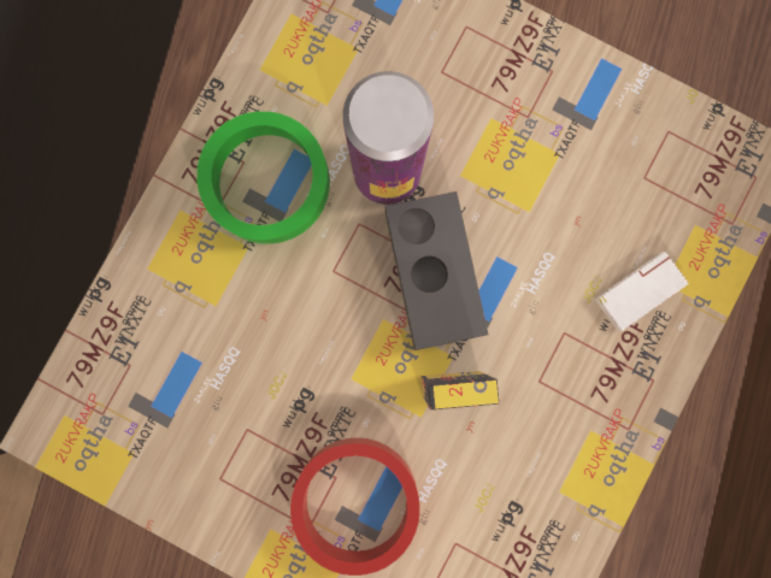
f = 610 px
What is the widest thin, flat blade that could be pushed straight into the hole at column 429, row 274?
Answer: 2.7 cm
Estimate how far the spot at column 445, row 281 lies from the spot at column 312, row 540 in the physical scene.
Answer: 21.3 cm
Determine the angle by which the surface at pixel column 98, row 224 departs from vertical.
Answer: 0 degrees
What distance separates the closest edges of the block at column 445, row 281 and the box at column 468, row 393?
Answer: 2.1 cm
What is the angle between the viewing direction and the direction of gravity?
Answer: 4 degrees
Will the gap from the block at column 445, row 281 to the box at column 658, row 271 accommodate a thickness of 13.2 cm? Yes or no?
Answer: no
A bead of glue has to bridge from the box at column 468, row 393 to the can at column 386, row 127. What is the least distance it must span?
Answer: 13.5 cm
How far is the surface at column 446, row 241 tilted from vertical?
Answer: 90 degrees
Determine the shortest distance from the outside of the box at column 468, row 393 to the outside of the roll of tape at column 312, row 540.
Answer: 4.6 cm
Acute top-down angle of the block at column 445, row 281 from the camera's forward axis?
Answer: 13 degrees
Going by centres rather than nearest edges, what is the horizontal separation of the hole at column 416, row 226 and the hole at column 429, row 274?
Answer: 3.7 cm
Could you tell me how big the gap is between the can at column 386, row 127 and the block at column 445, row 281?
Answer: 0.5 cm
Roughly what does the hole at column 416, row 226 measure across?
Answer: 2.7 cm
